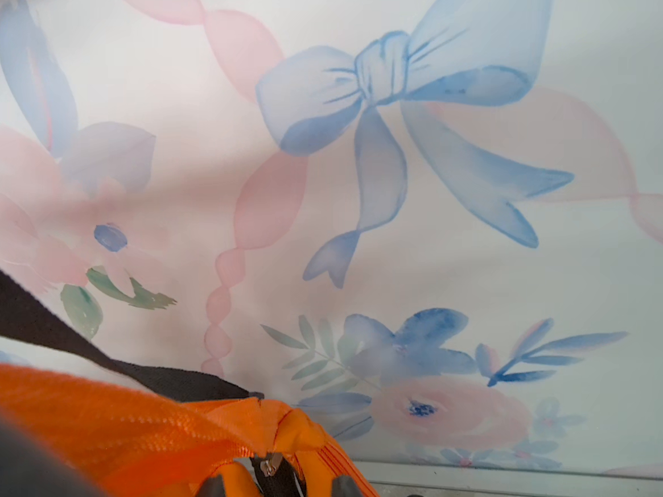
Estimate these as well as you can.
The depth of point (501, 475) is 40.8 centimeters.
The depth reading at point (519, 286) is 28.3 centimeters.
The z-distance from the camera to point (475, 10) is 19.3 centimeters.
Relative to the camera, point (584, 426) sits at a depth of 36.3 centimeters.
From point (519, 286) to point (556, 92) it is 12.2 centimeters.
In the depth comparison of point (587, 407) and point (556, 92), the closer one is point (556, 92).
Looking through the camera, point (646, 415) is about 34.3 centimeters away.
